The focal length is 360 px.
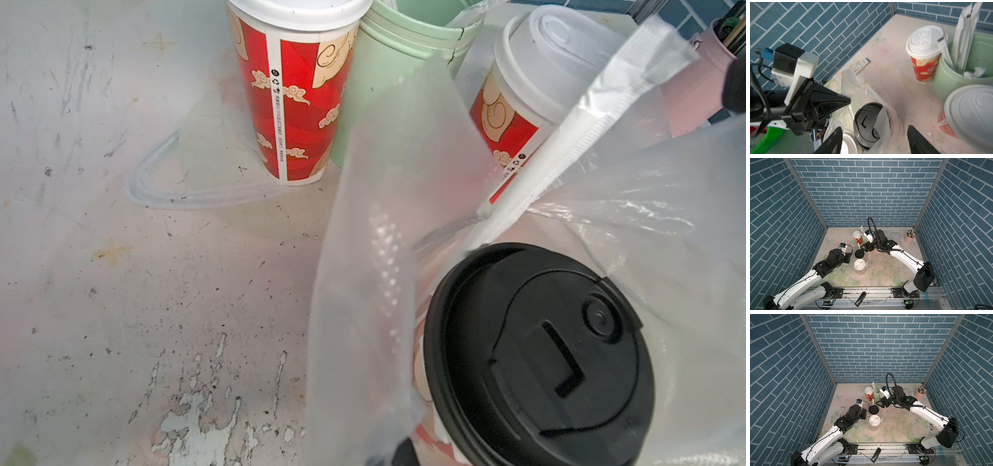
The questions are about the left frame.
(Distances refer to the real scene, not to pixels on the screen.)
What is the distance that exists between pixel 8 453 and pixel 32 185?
0.176 meters

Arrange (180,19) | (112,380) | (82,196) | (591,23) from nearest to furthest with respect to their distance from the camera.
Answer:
1. (591,23)
2. (112,380)
3. (82,196)
4. (180,19)

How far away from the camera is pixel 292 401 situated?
26.6 centimetres

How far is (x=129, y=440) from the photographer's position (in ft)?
0.778

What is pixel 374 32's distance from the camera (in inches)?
9.65

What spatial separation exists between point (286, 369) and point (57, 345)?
148 mm

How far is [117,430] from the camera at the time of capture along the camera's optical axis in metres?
0.238

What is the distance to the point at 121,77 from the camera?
35.4 centimetres

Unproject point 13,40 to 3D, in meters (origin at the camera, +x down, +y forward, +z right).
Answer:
(-0.161, 0.343, -0.318)

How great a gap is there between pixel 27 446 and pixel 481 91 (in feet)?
1.150

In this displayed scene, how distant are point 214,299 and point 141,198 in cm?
10.3

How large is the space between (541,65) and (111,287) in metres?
0.319

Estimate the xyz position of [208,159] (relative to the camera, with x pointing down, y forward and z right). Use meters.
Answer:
(-0.062, 0.336, -0.147)

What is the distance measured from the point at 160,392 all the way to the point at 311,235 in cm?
15.0

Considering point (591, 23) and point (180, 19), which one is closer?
point (591, 23)

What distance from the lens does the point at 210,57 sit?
0.387 metres

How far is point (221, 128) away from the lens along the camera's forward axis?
1.159 ft

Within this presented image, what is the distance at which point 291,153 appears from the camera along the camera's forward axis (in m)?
0.299

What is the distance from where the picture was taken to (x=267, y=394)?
0.868 ft

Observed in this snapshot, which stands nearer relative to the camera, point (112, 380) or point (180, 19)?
point (112, 380)

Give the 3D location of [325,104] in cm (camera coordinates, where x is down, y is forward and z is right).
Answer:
(-8.2, 25.4, -3.3)

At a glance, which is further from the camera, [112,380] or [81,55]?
[81,55]

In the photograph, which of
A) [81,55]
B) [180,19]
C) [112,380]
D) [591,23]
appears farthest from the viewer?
[180,19]
